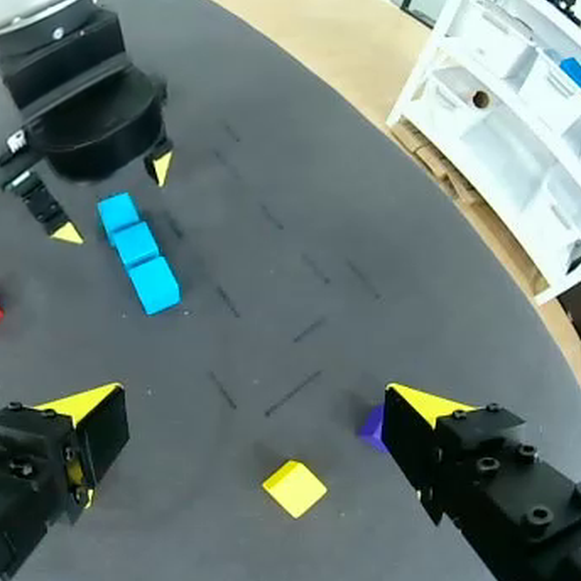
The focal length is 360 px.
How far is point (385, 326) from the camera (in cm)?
30.4
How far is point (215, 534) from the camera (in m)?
0.205
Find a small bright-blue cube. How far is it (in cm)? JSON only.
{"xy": [134, 244], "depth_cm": 27.0}
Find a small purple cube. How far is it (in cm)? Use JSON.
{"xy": [370, 433], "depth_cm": 24.2}
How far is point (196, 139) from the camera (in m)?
0.369
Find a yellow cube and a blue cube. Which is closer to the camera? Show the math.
Yellow cube: at (293, 487), depth: about 20.5 cm
Blue cube: at (152, 281), depth: about 25.8 cm
Compare the depths: 20.5 < 25.8
Closer: yellow cube
